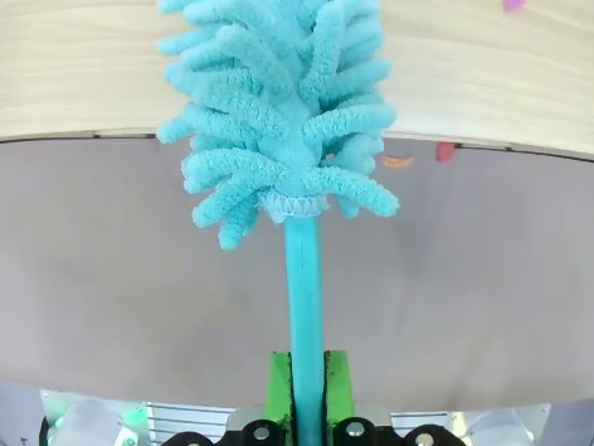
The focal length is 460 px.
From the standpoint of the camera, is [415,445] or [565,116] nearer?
[415,445]

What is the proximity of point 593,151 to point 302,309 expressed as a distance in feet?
0.700

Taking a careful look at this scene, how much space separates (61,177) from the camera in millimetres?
571

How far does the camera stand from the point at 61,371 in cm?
62.9

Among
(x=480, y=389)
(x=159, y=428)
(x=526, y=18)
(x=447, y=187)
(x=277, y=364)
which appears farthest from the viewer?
(x=159, y=428)

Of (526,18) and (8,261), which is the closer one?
(526,18)

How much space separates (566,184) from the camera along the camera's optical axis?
1.879 feet

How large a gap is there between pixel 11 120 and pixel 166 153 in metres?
0.344

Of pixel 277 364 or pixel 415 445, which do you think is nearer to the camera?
pixel 415 445

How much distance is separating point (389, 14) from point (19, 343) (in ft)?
2.321

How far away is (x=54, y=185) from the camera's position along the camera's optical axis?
1.880 ft

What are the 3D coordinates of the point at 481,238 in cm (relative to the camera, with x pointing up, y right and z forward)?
(-2.0, 25.3, 58.8)

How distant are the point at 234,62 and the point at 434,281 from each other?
1.780ft

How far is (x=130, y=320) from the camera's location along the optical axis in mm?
611

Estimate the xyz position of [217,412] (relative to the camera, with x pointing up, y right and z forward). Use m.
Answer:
(-0.356, -0.149, 0.794)

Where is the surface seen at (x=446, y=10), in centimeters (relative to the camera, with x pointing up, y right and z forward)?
(11.2, 7.9, 21.4)

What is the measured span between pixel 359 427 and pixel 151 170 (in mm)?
524

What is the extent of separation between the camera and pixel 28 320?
2.011 feet

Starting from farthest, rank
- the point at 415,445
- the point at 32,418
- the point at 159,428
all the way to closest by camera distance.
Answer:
1. the point at 32,418
2. the point at 159,428
3. the point at 415,445

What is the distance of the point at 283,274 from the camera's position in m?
0.597

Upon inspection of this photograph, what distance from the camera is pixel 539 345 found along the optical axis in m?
0.621

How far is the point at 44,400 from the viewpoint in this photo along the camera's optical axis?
0.784 meters

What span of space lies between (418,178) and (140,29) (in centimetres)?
43.2
